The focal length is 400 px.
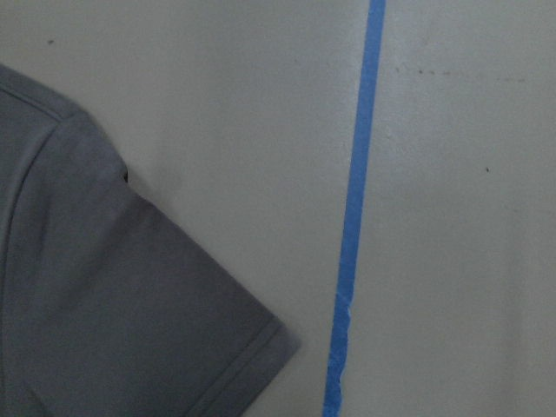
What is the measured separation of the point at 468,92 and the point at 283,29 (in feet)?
0.412

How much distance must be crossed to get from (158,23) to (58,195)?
13.3 centimetres

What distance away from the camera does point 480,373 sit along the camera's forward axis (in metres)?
0.225

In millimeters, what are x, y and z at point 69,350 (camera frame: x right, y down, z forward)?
(-126, 86, 242)

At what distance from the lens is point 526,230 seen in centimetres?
23.5

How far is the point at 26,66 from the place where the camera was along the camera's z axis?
276 mm

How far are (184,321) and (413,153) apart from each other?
17.3 centimetres

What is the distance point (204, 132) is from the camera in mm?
259

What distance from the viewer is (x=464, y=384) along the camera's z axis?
22.4 cm

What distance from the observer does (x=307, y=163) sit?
0.251 m

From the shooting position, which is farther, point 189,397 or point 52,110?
point 52,110

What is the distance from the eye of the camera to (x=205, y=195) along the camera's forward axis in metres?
0.252

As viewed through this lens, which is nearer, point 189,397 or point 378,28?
point 189,397

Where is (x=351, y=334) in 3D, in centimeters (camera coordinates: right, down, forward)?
(4.2, 7.4, 23.3)

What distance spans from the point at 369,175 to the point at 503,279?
9.7 cm

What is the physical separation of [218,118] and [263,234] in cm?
8.1

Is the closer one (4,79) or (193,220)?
(193,220)

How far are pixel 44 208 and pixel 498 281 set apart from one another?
281 mm

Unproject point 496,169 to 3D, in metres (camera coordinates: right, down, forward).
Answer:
(0.131, -0.023, 0.242)

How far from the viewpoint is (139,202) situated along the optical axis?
0.254m

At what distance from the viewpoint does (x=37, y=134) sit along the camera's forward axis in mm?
266
